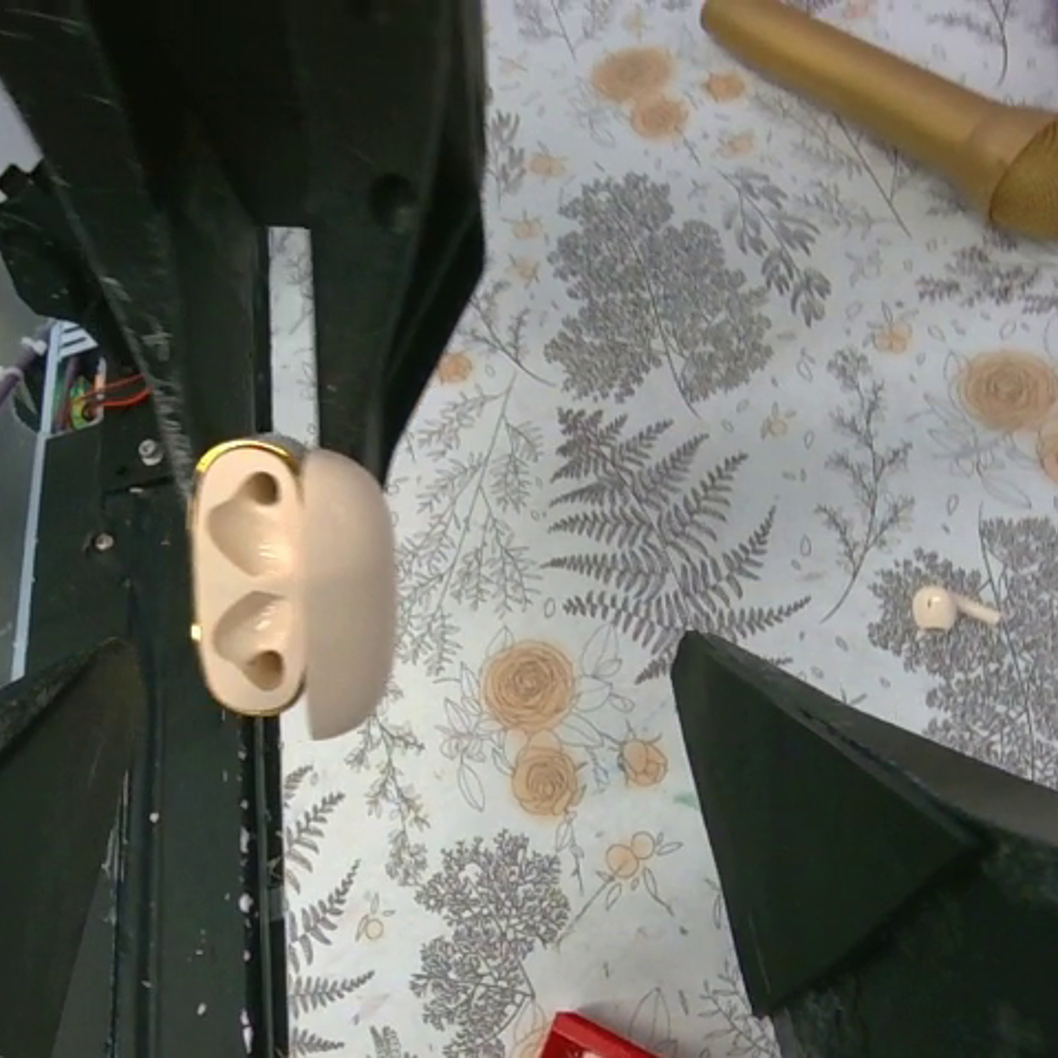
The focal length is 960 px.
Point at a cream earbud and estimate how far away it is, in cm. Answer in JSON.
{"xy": [942, 607], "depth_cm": 35.8}
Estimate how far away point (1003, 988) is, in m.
0.068
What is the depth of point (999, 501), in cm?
38.0
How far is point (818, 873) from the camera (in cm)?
9.9
